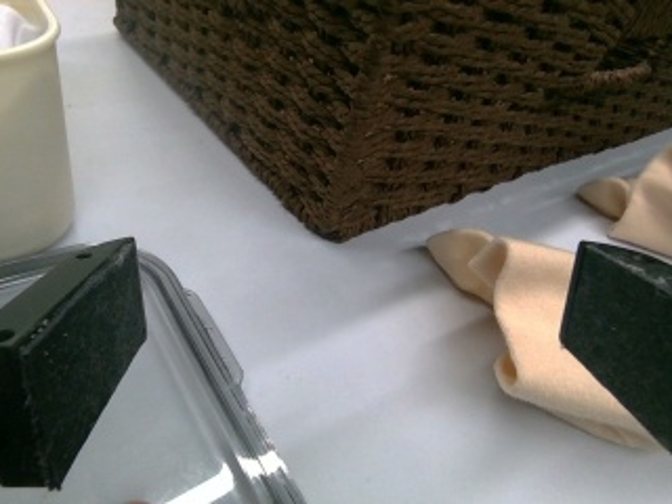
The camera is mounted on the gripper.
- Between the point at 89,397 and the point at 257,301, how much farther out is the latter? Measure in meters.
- 0.097 m behind.
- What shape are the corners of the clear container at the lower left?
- Rounded
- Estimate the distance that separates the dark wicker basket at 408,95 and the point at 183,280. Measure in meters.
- Around 0.108 m.
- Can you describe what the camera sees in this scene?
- A dark brown woven basket stands on a white surface, with peach-colored cloth lying near it on the right. On the left are part of a cream container and a clear, transparent container with rounded corners. Two black gripper fingers reach in from the left and right edges.
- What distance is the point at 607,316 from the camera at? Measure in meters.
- The depth is 0.074 m.
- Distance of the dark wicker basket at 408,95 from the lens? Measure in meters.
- The camera is 0.169 m from the dark wicker basket at 408,95.
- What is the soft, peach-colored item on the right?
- A piece of folded cloth
